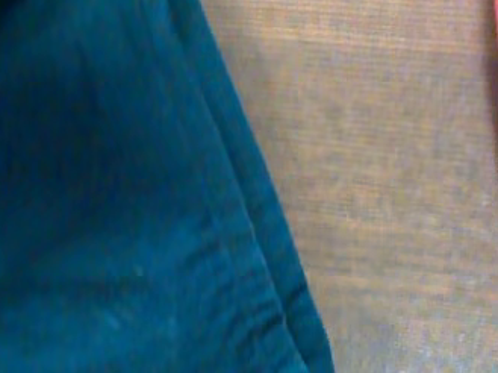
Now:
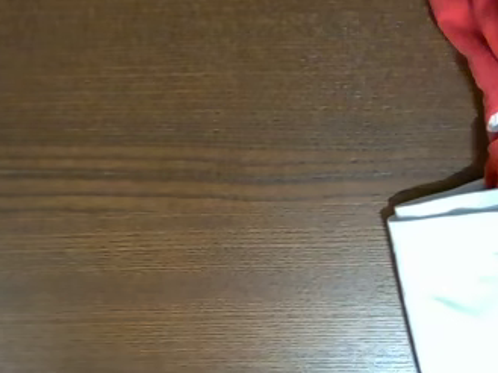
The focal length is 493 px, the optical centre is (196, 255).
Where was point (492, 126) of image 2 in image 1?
out of view
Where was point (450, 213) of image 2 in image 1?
out of view
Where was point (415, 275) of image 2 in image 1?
out of view
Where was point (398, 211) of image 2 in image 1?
out of view
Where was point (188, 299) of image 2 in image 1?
out of view
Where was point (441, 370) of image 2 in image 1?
out of view
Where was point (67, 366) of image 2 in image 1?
out of view
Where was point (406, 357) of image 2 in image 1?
out of view
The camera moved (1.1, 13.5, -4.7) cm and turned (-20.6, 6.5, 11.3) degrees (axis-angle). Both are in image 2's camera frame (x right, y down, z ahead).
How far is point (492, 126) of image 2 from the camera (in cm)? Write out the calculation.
In image 1: out of view, so can't triangulate
Depth by eye ≈ 26.4 cm
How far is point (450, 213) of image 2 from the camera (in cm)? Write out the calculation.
In image 1: out of view, so can't triangulate
Depth by eye ≈ 27.5 cm
